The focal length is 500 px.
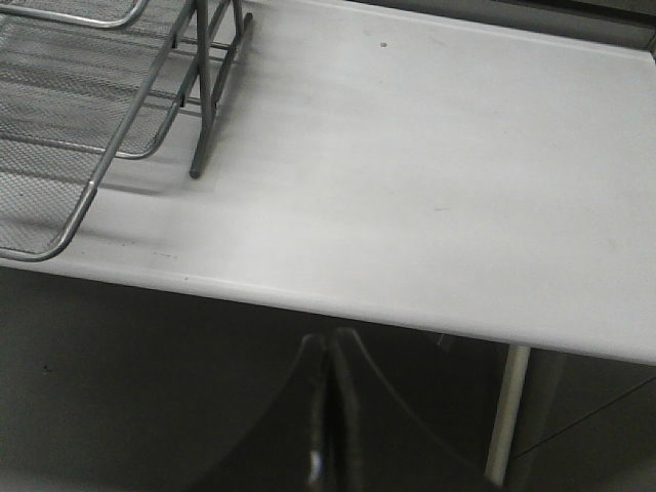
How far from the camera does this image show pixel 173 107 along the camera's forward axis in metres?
0.44

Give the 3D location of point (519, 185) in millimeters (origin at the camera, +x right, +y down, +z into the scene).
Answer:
(206, -52, 538)

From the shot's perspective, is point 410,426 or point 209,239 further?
point 209,239

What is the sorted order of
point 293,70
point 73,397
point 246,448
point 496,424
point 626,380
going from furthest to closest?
point 73,397
point 496,424
point 626,380
point 293,70
point 246,448

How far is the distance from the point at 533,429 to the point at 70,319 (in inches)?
37.43

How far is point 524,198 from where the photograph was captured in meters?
0.53

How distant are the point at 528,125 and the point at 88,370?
1.01m

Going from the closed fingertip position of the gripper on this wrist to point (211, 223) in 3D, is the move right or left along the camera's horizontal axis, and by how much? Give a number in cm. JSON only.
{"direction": "left", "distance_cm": 10.7}

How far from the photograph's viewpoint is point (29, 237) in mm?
433

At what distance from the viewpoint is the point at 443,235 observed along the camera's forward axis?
0.49 meters

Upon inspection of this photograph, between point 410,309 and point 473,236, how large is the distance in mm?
109

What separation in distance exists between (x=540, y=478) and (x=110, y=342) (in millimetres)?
913

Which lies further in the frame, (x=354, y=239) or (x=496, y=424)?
(x=496, y=424)

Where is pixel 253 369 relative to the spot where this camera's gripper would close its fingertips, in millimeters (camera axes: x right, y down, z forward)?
(-165, 275, 1033)

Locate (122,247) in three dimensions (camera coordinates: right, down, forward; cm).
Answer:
(-17.4, 1.1, 43.7)

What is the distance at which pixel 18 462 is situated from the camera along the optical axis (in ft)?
3.26

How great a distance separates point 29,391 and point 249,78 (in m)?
0.89

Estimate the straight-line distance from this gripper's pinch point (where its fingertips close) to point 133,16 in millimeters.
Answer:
326

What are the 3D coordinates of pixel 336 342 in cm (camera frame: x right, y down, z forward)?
(0.2, 2.3, 10.6)

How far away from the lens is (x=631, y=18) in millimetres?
689

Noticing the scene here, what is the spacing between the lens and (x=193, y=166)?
48.9cm

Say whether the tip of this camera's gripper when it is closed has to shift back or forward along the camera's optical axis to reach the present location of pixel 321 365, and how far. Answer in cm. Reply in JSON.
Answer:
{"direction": "back", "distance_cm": 2.1}

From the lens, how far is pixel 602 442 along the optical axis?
710mm

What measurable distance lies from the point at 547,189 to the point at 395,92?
205 mm

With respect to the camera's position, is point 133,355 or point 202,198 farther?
point 133,355

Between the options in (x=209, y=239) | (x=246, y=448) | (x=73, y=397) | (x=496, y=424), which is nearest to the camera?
(x=246, y=448)

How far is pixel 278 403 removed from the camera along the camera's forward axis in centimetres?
8.3
